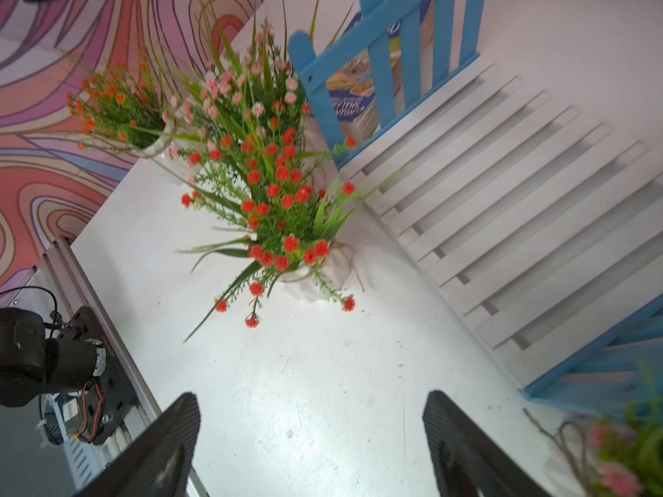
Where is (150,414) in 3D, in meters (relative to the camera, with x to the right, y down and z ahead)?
(-0.224, 0.191, 0.330)

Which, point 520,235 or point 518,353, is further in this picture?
point 520,235

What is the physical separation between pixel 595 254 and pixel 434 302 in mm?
134

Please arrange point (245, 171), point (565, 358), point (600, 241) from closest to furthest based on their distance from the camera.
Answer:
point (245, 171)
point (565, 358)
point (600, 241)

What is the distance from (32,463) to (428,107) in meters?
0.692

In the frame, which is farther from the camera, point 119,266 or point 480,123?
point 119,266

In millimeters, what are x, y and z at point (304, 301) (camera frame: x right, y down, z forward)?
(-33, 58, 324)

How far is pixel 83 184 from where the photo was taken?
52.3 centimetres

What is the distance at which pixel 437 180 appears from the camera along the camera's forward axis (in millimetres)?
325

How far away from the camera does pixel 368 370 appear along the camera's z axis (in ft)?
0.923

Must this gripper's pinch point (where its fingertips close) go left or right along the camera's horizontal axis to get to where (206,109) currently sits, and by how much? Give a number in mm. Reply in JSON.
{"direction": "left", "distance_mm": 110}

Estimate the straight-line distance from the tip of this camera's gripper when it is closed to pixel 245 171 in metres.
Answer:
0.159

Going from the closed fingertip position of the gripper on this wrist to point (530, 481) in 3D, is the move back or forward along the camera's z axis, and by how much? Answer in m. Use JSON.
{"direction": "back", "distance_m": 0.033}

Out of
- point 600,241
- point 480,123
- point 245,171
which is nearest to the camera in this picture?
point 245,171

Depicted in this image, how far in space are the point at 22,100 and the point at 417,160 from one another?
2.022ft

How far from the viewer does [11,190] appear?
1.464ft

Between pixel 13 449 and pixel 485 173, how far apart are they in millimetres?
718

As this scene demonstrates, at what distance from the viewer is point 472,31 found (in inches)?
12.87

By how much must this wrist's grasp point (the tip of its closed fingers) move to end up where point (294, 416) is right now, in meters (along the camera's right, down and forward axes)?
(-0.033, 0.112, 0.190)

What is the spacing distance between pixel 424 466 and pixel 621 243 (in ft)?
0.787

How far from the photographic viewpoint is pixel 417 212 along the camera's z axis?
31.3cm

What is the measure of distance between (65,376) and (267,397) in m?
0.270

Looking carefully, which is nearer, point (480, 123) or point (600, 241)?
point (600, 241)

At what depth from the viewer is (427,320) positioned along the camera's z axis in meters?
0.281

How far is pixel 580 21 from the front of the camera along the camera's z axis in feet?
1.156

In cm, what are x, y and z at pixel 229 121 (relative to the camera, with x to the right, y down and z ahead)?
(-9.1, -10.5, 24.1)

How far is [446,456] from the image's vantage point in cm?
8.5
